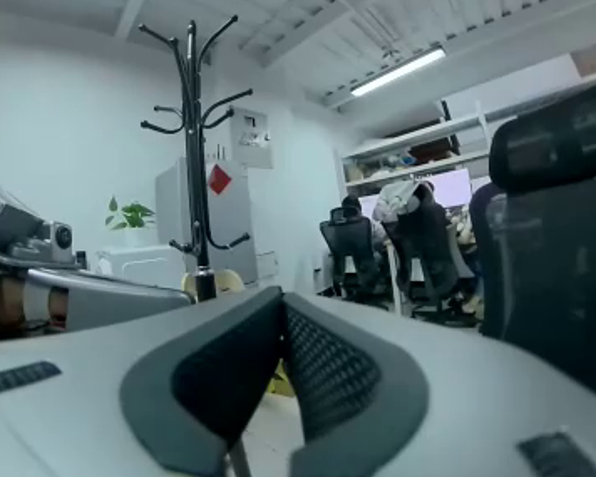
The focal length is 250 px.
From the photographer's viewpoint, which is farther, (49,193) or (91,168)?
(91,168)

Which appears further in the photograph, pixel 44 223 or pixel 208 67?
pixel 208 67

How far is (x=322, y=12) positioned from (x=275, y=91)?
98.1 cm

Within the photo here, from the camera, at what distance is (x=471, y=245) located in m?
1.754

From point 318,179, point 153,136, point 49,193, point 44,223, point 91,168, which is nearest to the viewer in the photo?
point 44,223

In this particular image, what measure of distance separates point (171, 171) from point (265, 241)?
1.089 metres

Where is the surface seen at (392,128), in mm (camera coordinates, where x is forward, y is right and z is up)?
(4068, 1728, 1883)

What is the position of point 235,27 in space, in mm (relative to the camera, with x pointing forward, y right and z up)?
(1762, -577, 1935)

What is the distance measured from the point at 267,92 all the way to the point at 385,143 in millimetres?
1648

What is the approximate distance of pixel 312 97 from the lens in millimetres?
3252

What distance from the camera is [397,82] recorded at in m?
3.099

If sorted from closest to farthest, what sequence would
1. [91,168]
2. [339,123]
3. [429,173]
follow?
1. [91,168]
2. [429,173]
3. [339,123]

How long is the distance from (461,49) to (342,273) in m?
2.908

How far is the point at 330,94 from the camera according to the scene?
3472mm

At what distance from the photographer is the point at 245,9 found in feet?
5.067

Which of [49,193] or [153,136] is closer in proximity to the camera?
[49,193]

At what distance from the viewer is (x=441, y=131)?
2.598 m

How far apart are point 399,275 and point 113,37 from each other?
10.059 feet

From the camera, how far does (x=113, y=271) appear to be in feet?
2.589

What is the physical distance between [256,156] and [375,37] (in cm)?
189.5

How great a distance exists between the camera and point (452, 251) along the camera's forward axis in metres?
1.616

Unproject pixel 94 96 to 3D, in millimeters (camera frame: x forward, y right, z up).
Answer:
(1329, -1530, 969)

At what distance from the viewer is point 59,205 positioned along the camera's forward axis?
1.262 metres
